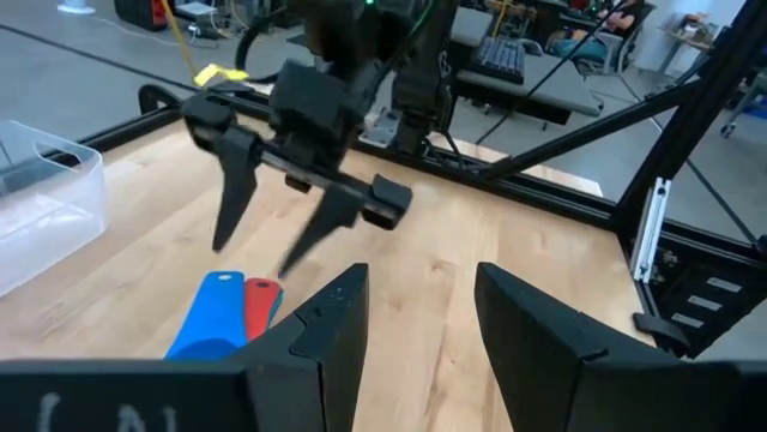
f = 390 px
Do you know how far the fingertips are from the basket at column 43, row 210? 39.8cm
